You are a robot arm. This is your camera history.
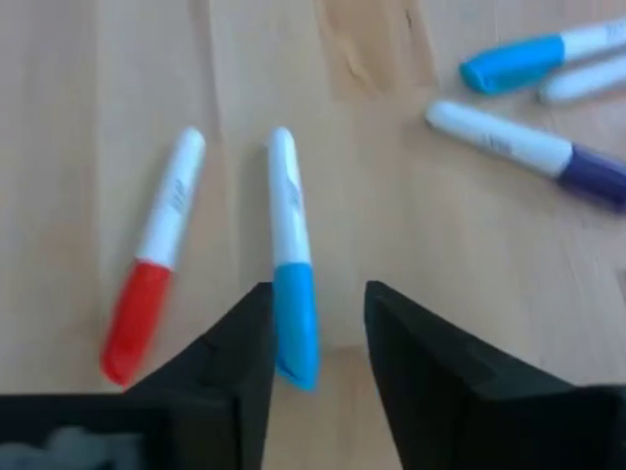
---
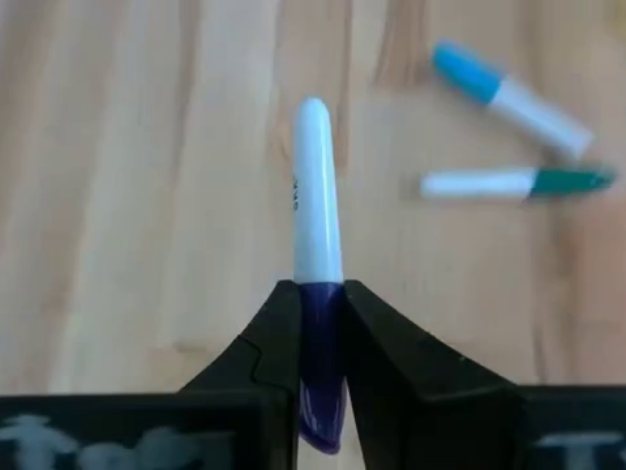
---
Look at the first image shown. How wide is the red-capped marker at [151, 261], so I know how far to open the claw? about 1.3 cm
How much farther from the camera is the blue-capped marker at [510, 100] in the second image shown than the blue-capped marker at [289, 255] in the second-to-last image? 7.7 cm
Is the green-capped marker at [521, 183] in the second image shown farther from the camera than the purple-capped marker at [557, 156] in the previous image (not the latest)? yes
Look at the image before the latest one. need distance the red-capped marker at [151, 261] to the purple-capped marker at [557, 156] about 14.4 cm
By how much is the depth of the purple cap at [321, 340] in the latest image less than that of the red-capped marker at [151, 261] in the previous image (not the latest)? 4.7 cm
